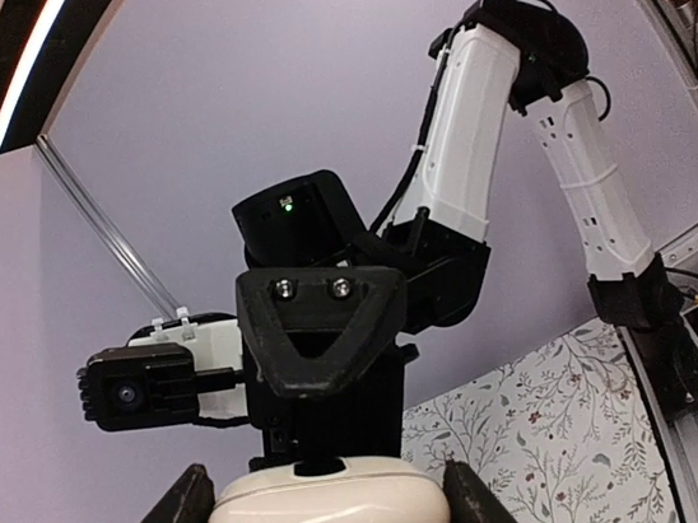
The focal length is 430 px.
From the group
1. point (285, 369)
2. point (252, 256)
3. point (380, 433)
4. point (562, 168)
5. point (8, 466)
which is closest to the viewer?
point (285, 369)

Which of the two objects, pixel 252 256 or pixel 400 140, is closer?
pixel 252 256

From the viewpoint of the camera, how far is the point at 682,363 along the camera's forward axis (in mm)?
380

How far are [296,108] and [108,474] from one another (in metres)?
0.69

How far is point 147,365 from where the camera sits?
0.555 ft

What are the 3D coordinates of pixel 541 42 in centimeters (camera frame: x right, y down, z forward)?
(16.1, -18.0, 30.5)

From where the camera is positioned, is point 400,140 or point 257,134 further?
point 257,134

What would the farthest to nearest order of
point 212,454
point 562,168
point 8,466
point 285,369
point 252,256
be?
point 212,454 > point 8,466 > point 562,168 > point 252,256 > point 285,369

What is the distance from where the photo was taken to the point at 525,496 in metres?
0.42

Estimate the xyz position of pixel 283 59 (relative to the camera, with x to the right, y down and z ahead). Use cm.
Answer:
(-9.9, -31.4, 61.8)

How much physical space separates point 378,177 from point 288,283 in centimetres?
52.5

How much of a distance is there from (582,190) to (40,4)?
8.051 ft

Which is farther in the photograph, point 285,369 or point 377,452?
point 377,452

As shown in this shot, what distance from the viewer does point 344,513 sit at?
73 mm

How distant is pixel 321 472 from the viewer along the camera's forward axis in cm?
8.7

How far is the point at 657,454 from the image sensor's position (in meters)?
0.33

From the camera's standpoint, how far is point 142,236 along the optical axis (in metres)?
0.84

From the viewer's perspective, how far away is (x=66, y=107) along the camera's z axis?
2.507 ft

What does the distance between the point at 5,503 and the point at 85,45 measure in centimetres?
267.7

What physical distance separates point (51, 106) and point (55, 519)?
2886 mm

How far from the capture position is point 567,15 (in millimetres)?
481

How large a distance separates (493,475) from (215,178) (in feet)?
2.11

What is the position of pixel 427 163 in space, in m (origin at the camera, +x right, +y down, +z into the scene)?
(0.055, -0.068, 0.295)
